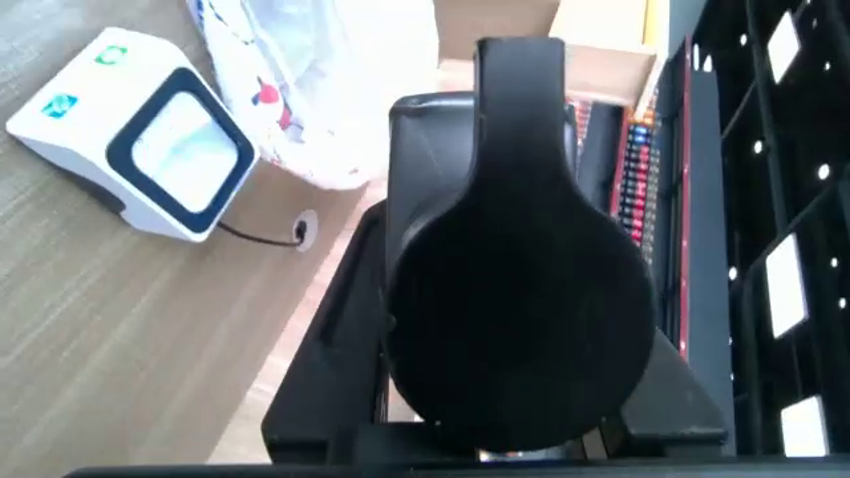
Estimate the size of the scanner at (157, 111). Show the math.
True size ~ 9.3 cm
Edges: (101, 187), (192, 66)
Apparent size = sqrt((192 - 101)**2 + (187 - 66)**2) = 151 px
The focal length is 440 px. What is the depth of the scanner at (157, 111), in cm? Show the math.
Depth = focal length * true size / apparent size = 440 * 9.3 / 151 = 27.1 cm
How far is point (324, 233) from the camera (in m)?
0.634
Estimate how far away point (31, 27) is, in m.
0.242
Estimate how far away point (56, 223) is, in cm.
27.8
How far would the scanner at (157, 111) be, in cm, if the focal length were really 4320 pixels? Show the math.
Depth = focal length * true size / apparent size = 4320 * 9.3 / 151 = 266.1 cm
